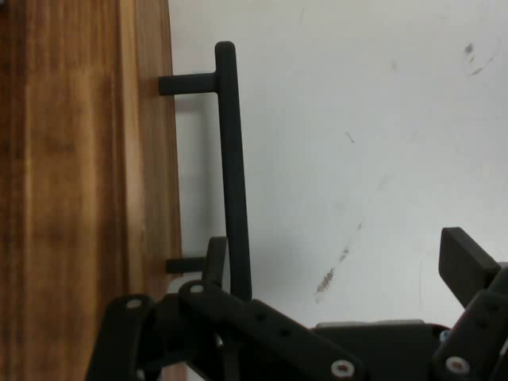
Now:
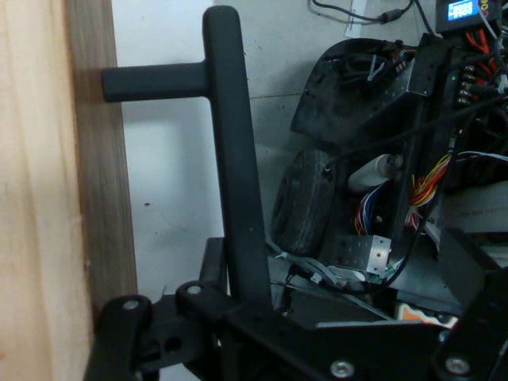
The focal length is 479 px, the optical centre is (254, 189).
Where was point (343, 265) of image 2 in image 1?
out of view
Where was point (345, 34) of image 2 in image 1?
out of view
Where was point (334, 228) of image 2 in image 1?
out of view
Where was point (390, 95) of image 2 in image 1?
out of view
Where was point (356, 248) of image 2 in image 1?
out of view
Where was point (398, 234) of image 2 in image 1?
out of view
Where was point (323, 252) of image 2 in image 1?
out of view
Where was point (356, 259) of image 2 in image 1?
out of view
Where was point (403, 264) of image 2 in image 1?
out of view
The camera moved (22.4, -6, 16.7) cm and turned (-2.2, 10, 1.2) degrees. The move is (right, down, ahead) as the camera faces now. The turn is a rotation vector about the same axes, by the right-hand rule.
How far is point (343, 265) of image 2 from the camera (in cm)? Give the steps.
Same point in image 1: out of view, so can't triangulate
Depth by eye ≈ 58.1 cm
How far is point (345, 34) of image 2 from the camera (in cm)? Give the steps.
Same point in image 1: out of view, so can't triangulate
Depth by eye ≈ 83.1 cm
